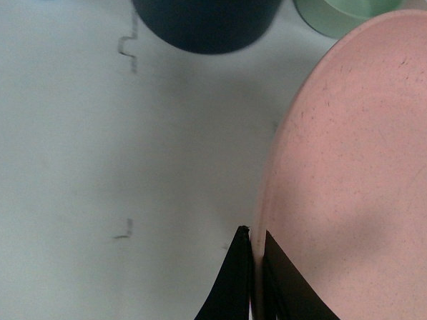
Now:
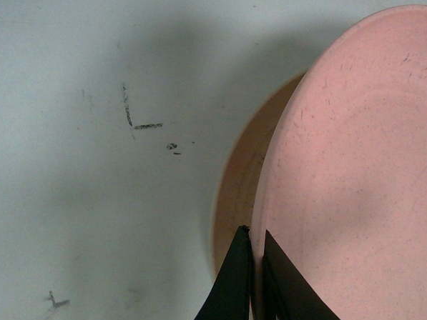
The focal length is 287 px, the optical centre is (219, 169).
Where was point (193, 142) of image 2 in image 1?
hidden
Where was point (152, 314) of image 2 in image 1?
hidden
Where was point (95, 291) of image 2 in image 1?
hidden
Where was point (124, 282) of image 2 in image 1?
hidden
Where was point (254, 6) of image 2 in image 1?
hidden
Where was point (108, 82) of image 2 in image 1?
[268, 121]
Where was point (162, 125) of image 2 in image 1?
hidden
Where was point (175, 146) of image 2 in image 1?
hidden
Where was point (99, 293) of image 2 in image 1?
hidden
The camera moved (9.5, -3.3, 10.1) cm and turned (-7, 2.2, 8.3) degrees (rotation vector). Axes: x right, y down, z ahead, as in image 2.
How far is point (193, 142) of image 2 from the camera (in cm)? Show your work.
In image 1: hidden, so can't triangulate
Estimated depth ≈ 17.6 cm
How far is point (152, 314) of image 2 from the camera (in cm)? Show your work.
In image 1: hidden, so can't triangulate
Estimated depth ≈ 15.6 cm
